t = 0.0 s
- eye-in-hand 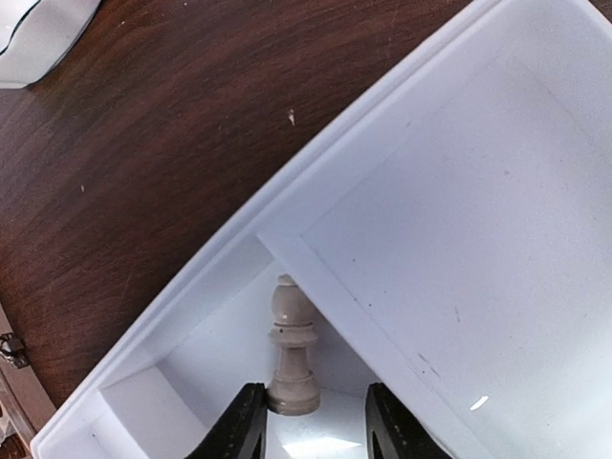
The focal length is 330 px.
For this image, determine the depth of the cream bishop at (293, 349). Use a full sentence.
From the viewpoint of this photo, the cream bishop at (293, 349) is 3.6 inches away.
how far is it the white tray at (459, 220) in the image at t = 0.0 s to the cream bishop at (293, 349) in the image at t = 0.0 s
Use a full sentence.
In the real scene, the white tray at (459, 220) in the image at t = 0.0 s and the cream bishop at (293, 349) in the image at t = 0.0 s are separated by 2.5 inches, point to point.
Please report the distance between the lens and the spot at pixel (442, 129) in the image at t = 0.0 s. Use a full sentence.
From where the picture was taken, the spot at pixel (442, 129) in the image at t = 0.0 s is about 3.7 inches away.
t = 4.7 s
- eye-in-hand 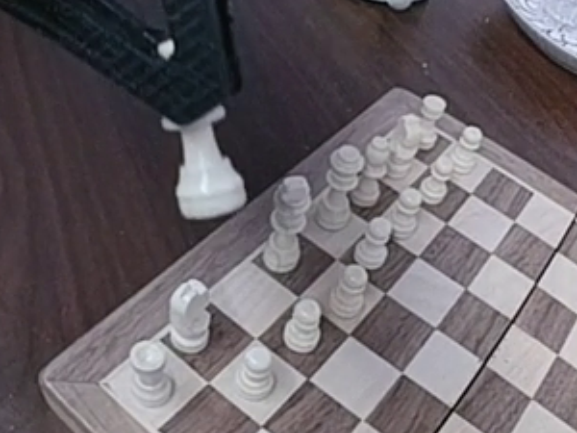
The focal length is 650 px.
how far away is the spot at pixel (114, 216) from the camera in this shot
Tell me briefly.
The depth of the spot at pixel (114, 216) is 13.8 inches.
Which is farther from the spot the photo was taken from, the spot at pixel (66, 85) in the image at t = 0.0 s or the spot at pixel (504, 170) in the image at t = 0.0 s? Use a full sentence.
Out of the spot at pixel (66, 85) in the image at t = 0.0 s and the spot at pixel (504, 170) in the image at t = 0.0 s, the one further from the camera is the spot at pixel (66, 85) in the image at t = 0.0 s.
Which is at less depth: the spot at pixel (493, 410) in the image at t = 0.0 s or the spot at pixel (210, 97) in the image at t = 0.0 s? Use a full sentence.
When the spot at pixel (493, 410) in the image at t = 0.0 s and the spot at pixel (210, 97) in the image at t = 0.0 s are compared by distance to the camera, the closer is the spot at pixel (493, 410) in the image at t = 0.0 s.
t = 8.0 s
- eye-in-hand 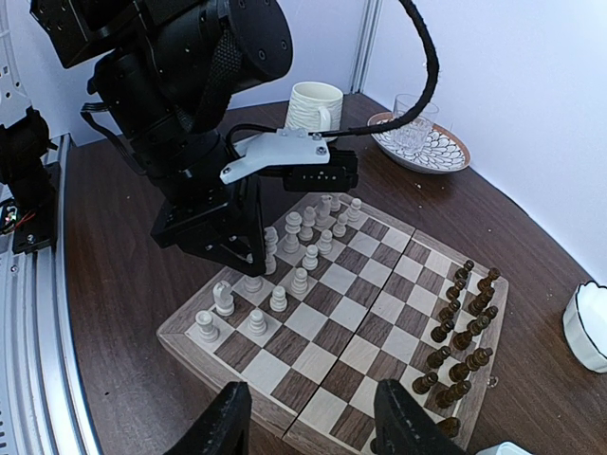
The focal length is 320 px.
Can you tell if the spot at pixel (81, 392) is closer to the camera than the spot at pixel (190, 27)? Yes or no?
No
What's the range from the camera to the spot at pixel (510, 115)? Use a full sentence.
In camera coordinates, the spot at pixel (510, 115) has a depth of 19.9 inches.
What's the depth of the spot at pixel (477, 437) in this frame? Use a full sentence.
The distance between the lens and the spot at pixel (477, 437) is 9.2 inches.
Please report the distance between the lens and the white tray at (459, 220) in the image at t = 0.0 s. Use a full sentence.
The camera is separated from the white tray at (459, 220) in the image at t = 0.0 s by 3.6 inches.
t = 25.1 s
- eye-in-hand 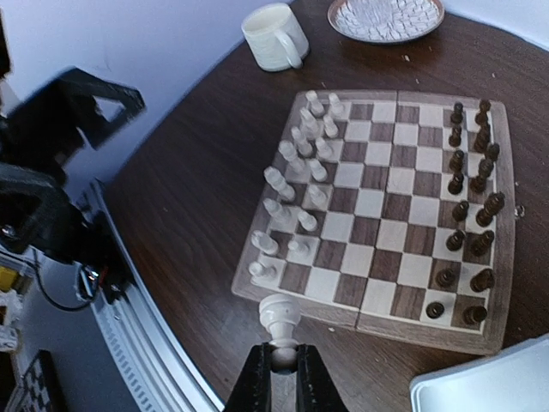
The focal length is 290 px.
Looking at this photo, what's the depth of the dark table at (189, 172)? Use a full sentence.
The estimated depth of the dark table at (189, 172) from the camera is 17.9 inches.
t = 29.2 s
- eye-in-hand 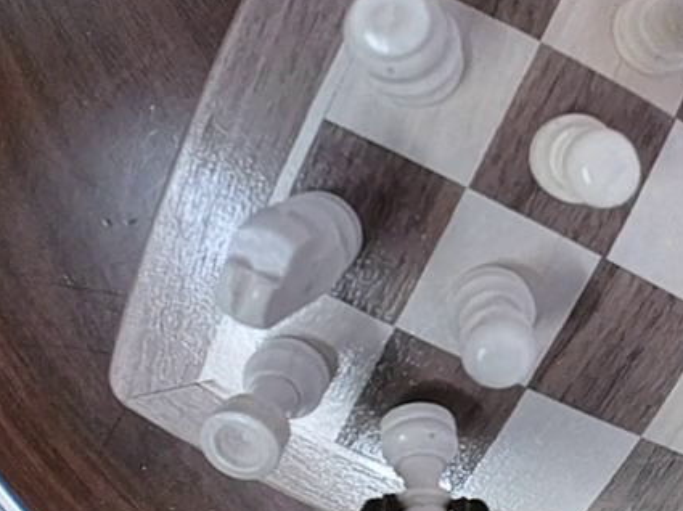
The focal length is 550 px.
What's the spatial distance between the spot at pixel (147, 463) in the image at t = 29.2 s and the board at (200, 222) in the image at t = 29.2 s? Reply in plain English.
Straight-line distance, the spot at pixel (147, 463) in the image at t = 29.2 s to the board at (200, 222) in the image at t = 29.2 s: 3.7 inches.
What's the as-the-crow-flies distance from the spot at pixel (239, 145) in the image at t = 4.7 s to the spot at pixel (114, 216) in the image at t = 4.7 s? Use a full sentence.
The 3D distance between the spot at pixel (239, 145) in the image at t = 4.7 s and the spot at pixel (114, 216) in the image at t = 4.7 s comes to 3.6 inches.
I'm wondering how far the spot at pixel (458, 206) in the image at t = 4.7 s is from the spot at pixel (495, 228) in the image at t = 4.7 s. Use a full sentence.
In the real scene, the spot at pixel (495, 228) in the image at t = 4.7 s and the spot at pixel (458, 206) in the image at t = 4.7 s are separated by 0.9 inches, point to point.
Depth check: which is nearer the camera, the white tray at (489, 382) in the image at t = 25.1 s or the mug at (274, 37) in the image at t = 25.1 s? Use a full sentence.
In the comparison between the white tray at (489, 382) in the image at t = 25.1 s and the mug at (274, 37) in the image at t = 25.1 s, the closer to the camera is the white tray.
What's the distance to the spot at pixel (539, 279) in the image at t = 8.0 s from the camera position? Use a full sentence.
From where the picture was taken, the spot at pixel (539, 279) in the image at t = 8.0 s is about 15.5 inches away.
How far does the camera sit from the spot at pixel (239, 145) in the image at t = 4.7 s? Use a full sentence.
The distance from the camera to the spot at pixel (239, 145) in the image at t = 4.7 s comes out to 15.7 inches.
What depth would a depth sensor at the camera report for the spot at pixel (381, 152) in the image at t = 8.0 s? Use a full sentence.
The spot at pixel (381, 152) in the image at t = 8.0 s lies at roughly 22.6 inches from the camera.
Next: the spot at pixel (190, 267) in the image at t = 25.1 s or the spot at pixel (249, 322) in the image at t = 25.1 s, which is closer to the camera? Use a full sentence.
The nearer to the camera, of the spot at pixel (190, 267) in the image at t = 25.1 s and the spot at pixel (249, 322) in the image at t = 25.1 s, is the spot at pixel (249, 322) in the image at t = 25.1 s.
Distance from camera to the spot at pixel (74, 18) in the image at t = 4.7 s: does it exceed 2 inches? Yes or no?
Yes
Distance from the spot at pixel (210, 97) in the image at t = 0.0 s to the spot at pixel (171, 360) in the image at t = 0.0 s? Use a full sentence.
The spot at pixel (210, 97) in the image at t = 0.0 s lies at a distance from the spot at pixel (171, 360) in the image at t = 0.0 s of about 4.1 inches.
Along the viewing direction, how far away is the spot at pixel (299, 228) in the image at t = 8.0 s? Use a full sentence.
From where the picture was taken, the spot at pixel (299, 228) in the image at t = 8.0 s is about 12.8 inches away.
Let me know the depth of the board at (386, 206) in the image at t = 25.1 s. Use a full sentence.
Seen from the camera, the board at (386, 206) in the image at t = 25.1 s lies at a depth of 11.2 inches.
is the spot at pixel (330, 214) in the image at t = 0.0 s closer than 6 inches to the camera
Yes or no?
Yes
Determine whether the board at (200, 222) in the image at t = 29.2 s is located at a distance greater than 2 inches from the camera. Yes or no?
Yes
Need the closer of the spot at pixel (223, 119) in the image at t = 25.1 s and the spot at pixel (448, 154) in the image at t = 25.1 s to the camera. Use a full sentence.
Comparing the spot at pixel (223, 119) in the image at t = 25.1 s with the spot at pixel (448, 154) in the image at t = 25.1 s, the nearer to the camera is the spot at pixel (448, 154) in the image at t = 25.1 s.
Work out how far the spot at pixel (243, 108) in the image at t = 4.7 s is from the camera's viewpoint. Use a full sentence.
The estimated depth of the spot at pixel (243, 108) in the image at t = 4.7 s from the camera is 16.6 inches.
